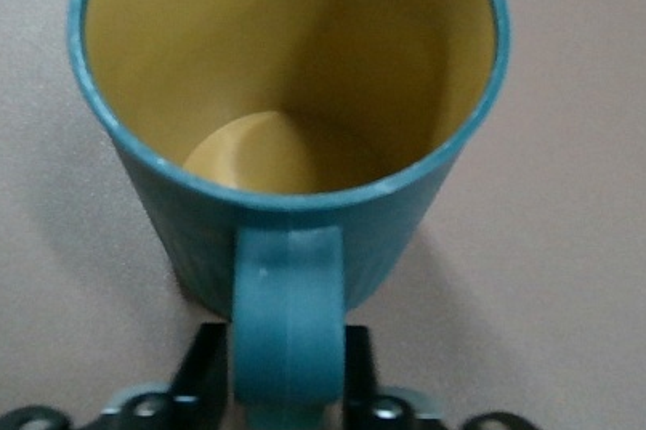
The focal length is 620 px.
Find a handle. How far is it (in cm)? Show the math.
Position in the image: (287, 294)
Endpoints: (233, 328), (343, 328)
Size in pixels = 343 - 233 = 110 px
True size ≈ 1.7 cm
Depth = focal length × true size / size in pixels = 620 × 1.7 / 110 = 9.6 cm
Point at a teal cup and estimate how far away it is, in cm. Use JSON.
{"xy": [290, 29], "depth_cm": 17.5}
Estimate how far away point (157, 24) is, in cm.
14.8
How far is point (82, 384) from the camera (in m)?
0.17
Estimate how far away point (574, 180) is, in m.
0.21
